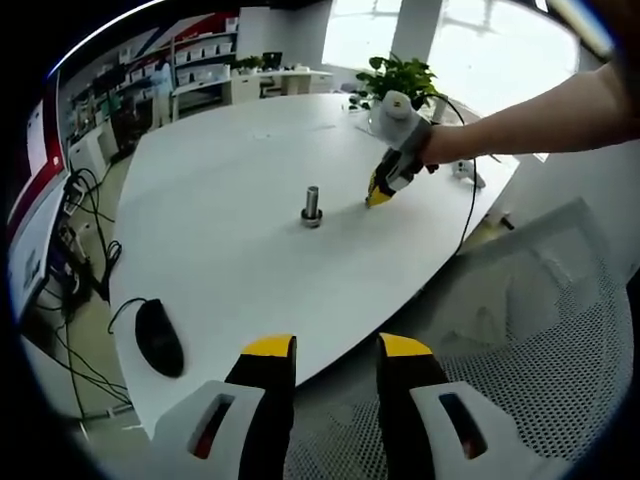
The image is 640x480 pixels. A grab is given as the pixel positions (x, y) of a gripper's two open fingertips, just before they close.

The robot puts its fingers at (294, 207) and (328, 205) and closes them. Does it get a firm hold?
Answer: Yes

